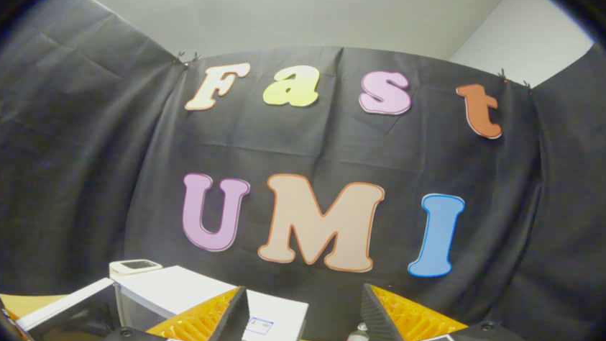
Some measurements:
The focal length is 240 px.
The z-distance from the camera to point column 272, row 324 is 35.3 cm.
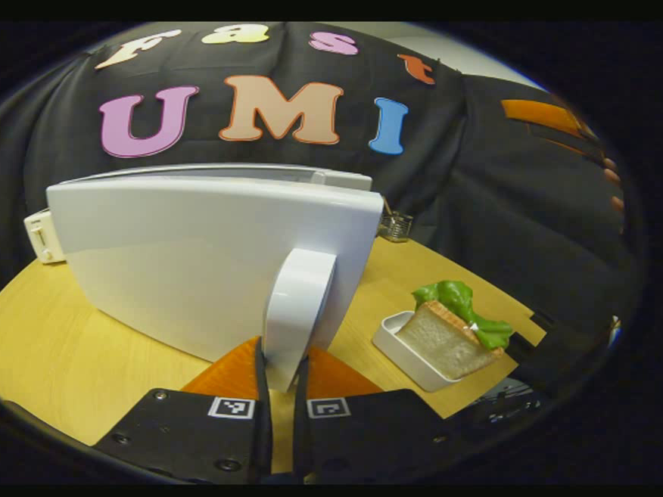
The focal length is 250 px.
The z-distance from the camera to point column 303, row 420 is 6.5 cm.
